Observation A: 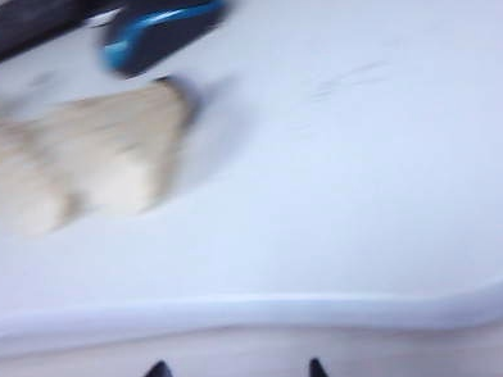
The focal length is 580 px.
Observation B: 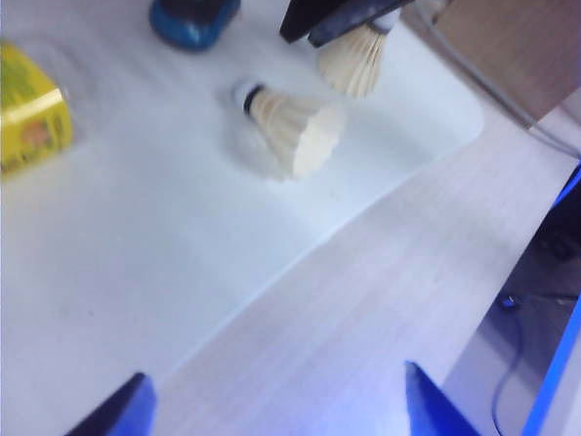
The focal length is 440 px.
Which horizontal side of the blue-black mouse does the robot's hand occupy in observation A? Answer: right
